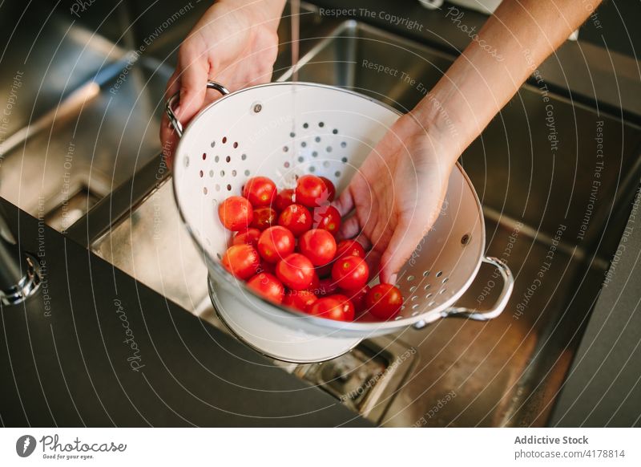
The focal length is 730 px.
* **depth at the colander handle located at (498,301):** 47.0 cm.
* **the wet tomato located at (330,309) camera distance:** 52.2 cm.
